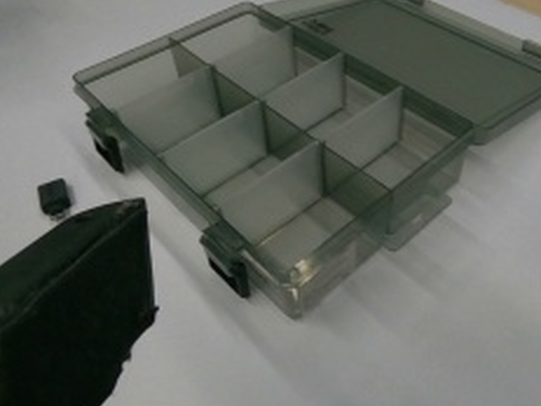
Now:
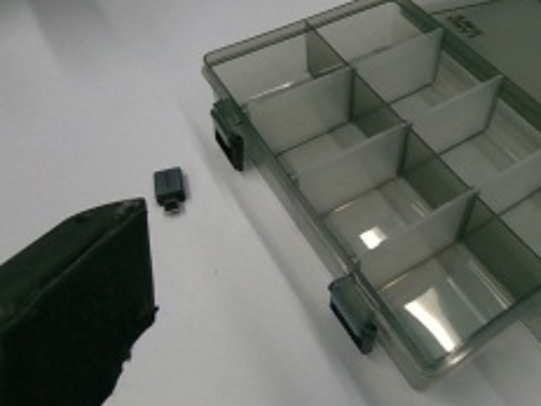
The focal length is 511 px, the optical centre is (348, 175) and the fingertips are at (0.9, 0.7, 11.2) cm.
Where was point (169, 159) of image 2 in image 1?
[52, 173]
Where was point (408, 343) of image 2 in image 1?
[267, 264]
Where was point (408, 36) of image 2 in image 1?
[266, 40]
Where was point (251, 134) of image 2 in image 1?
[124, 133]
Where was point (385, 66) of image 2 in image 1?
[243, 63]
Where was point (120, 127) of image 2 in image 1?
[2, 156]
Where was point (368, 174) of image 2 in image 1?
[237, 153]
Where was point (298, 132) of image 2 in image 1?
[172, 130]
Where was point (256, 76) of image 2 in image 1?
[128, 88]
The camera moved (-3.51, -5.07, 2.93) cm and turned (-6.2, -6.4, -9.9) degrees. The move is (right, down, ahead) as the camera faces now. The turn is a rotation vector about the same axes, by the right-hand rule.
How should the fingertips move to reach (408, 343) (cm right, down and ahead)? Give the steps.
In image 1: (267, 264)
Lens distortion: small
Without the rotation = (267, 264) rotated by (6.2, 6.4, 9.9) degrees = (316, 197)
Disparity in y = 197 - 343 = -146 px
Pixels from centre = 197 - 175 = 22 px
Depth = (focal length * move down - pixels from centre * move ahead) / disparity = (511 * (-5.07) - 22 * 2.93) / (-146) = (-2590.77 - 64.46) / (-146) = -2655.23 / (-146) = 18.2 cm
Right of the camera = (x - centre x) * depth / focal length = (408 - 348) * 18.2 / 511 = 2.1 cm
Down from the camera = (y - centre y) * depth / focal length = (343 - 175) * 18.2 / 511 = 6.0 cm
From the fingertips = (right, down, depth) - fingertips = (2.1, 6.0, 18.2) - (0.9, 0.7, 11.2) = (1.2, 5.3, 7.0) cm
Between the fingers? no
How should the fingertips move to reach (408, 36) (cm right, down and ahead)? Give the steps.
In image 1: (266, 40)
Lens distortion: small
Without the rotation = (266, 40) rotated by (6.2, 6.4, 9.9) degrees = (351, -27)
Disparity in y = -27 - 36 = -63 px
Pixels from centre = -27 - 175 = -202 px
Depth = (focal length * move down - pixels from centre * move ahead) / disparity = (511 * (-5.07) - (-202) * 2.93) / (-63) = (-2590.77 - (-591.86)) / (-63) = -1998.91 / (-63) = 31.7 cm
Right of the camera = (x - centre x) * depth / focal length = (408 - 348) * 31.7 / 511 = 3.7 cm
Down from the camera = (y - centre y) * depth / focal length = (36 - 175) * 31.7 / 511 = -8.6 cm
From the fingertips = (right, down, depth) - fingertips = (3.7, -8.6, 31.7) - (0.9, 0.7, 11.2) = (2.8, -9.3, 20.5) cm
Between the fingers? no
